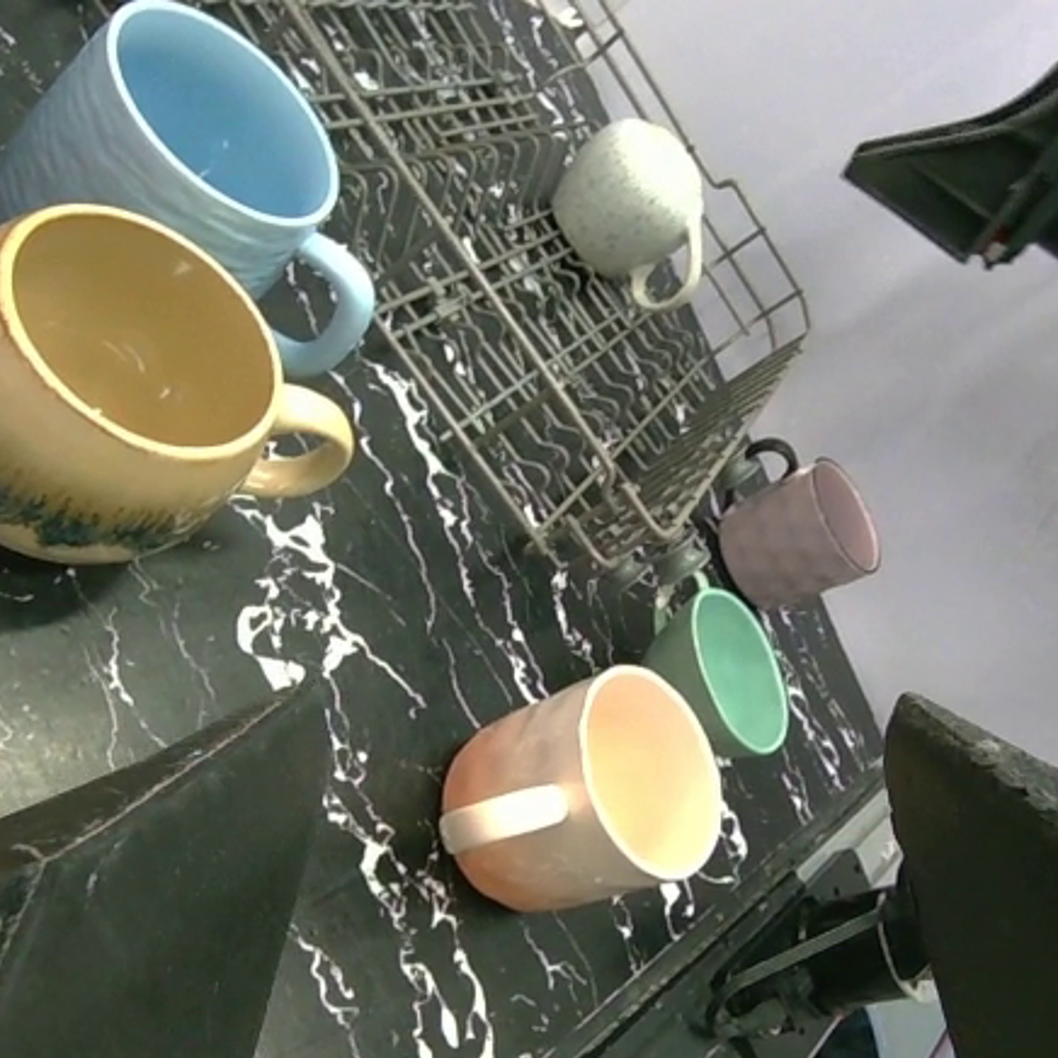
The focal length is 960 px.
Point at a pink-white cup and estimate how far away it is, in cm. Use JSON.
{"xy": [801, 539], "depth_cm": 65.0}
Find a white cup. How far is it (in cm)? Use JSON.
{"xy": [627, 195], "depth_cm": 63.4}
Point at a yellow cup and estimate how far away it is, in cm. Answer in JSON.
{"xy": [100, 467], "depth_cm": 25.6}
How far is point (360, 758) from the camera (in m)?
0.38
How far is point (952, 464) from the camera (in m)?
0.76
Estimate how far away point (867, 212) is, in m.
0.78
